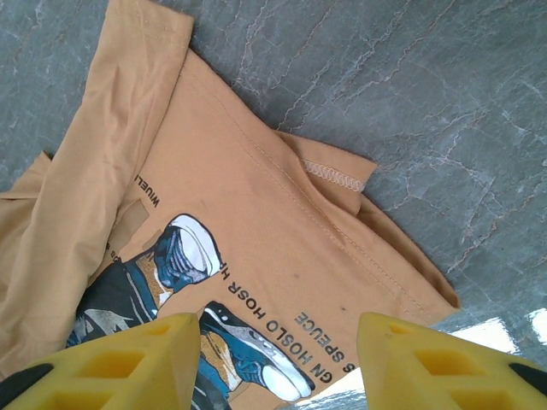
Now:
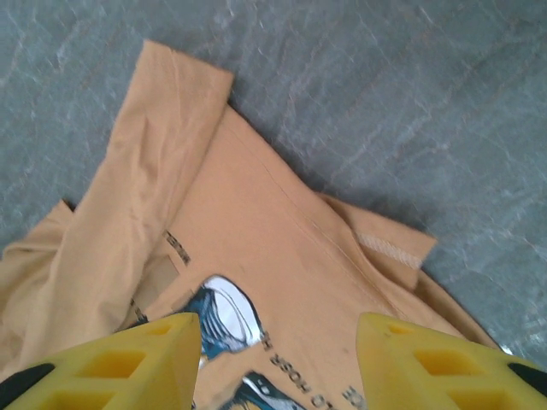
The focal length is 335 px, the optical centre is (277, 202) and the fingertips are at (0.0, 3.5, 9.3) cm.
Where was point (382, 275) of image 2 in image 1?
[328, 201]
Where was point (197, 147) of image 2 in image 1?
[163, 91]
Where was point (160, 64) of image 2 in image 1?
[126, 12]
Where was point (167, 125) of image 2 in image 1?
[136, 72]
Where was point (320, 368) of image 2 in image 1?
[274, 294]
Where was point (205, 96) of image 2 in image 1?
[169, 41]
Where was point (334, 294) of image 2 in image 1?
[284, 221]
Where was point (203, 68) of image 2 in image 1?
[166, 14]
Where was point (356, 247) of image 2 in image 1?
[304, 175]
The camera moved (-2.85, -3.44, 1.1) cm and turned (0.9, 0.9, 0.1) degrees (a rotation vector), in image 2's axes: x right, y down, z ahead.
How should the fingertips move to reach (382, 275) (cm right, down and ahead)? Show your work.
Match in image 1: (328, 201)
Lens distortion: small
With the camera's turn undone = (328, 201) rotated by (-0.9, -0.9, -0.1) degrees = (323, 206)
Disparity in y = 206 - 275 = -69 px
Pixels from centre = 206 - 202 = 4 px
Depth = (focal length * move down - pixels from centre * move ahead) / disparity = (335 * (-3.44) - 4 * 1.1) / (-69) = (-1152.4 - 4.4) / (-69) = -1156.8 / (-69) = 16.8 cm
Right of the camera = (x - centre x) * depth / focal length = (382 - 277) * 16.8 / 335 = 5.3 cm
Down from the camera = (y - centre y) * depth / focal length = (275 - 202) * 16.8 / 335 = 3.7 cm
From the fingertips = (right, down, depth) - fingertips = (5.3, 3.7, 16.8) - (0.0, 3.5, 9.3) = (5.3, 0.2, 7.5) cm
Between the fingers? no
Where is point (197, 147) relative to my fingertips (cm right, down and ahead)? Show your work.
Match in image 1: (163, 91)
Lens distortion: small
With the camera's turn undone = (163, 91) rotated by (-0.9, -0.9, -0.1) degrees = (158, 96)
Disparity in y = 96 - 147 = -51 px
Pixels from centre = 96 - 202 = -106 px
Depth = (focal length * move down - pixels from centre * move ahead) / disparity = (335 * (-3.44) - (-106) * 1.1) / (-51) = (-1152.4 - (-116.6)) / (-51) = -1035.8 / (-51) = 20.3 cm
Right of the camera = (x - centre x) * depth / focal length = (197 - 277) * 20.3 / 335 = -4.8 cm
Down from the camera = (y - centre y) * depth / focal length = (147 - 202) * 20.3 / 335 = -3.3 cm
From the fingertips = (right, down, depth) - fingertips = (-4.8, -3.3, 20.3) - (0.0, 3.5, 9.3) = (-4.8, -6.8, 11.0) cm
Between the fingers? no
